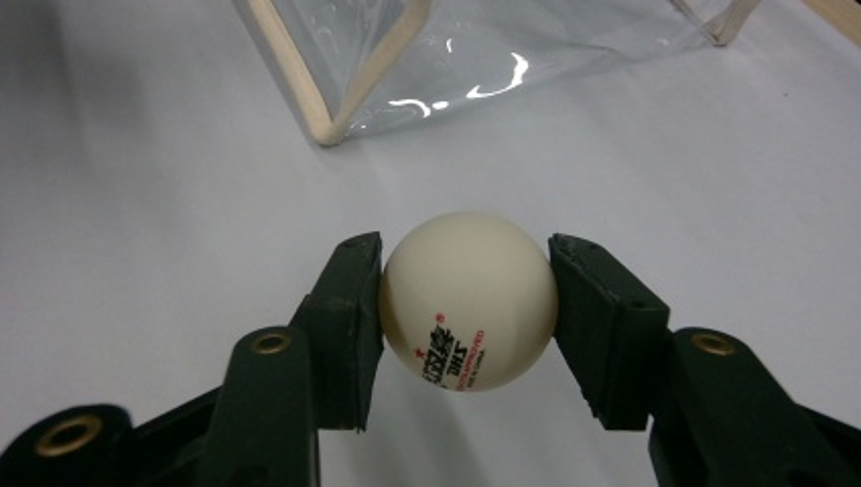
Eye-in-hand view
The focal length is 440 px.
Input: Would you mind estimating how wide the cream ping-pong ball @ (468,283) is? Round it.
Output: 3 centimeters
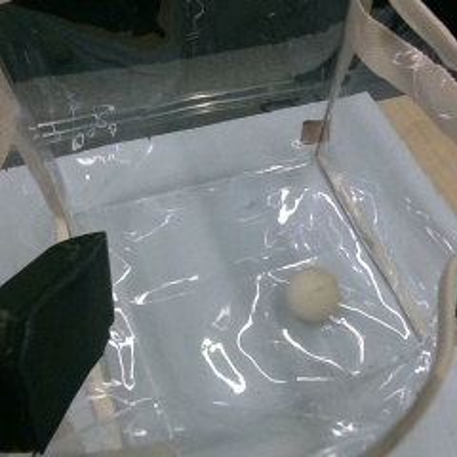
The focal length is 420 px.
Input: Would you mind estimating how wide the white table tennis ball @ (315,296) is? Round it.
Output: 4 centimeters
